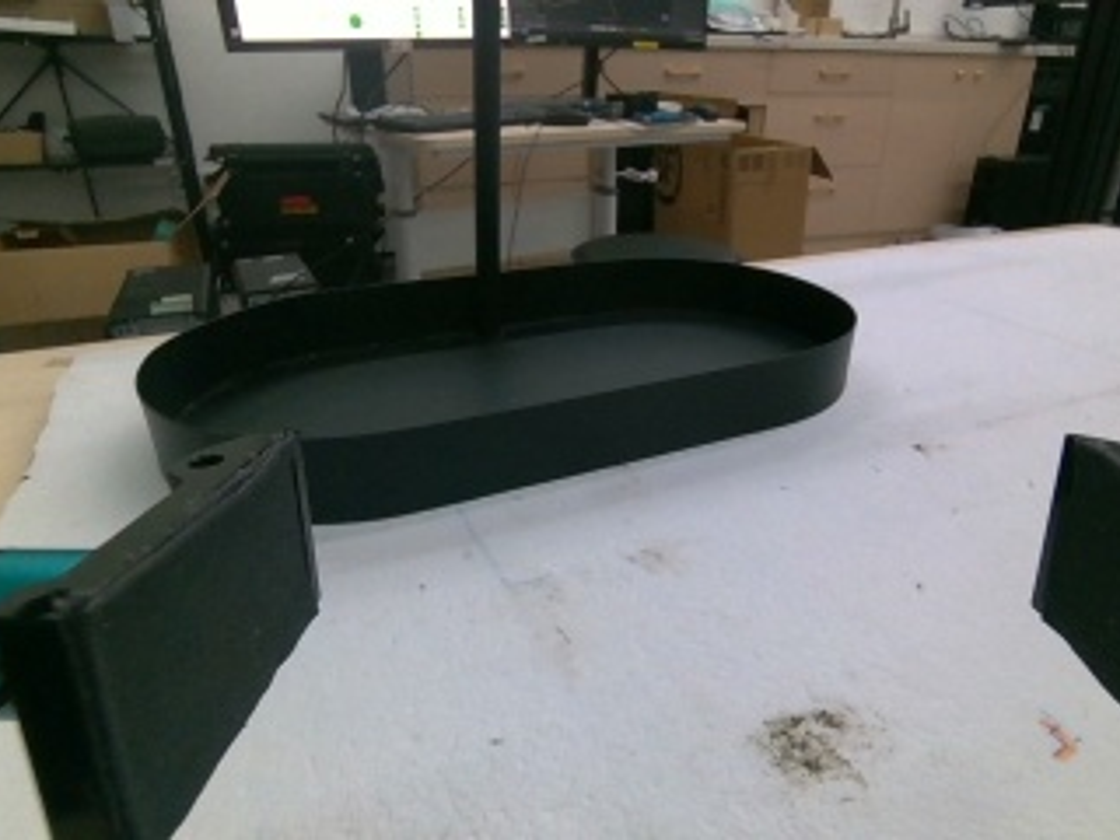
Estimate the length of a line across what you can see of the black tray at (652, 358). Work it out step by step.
Real size: about 25.5 cm
Opposite edges: (152, 427), (848, 349)
Apparent size = sqrt((848 - 152)^2 + (427 - 349)^2) = 700 px
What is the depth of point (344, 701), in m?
0.174
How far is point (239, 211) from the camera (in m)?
2.443
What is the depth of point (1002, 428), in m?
0.305
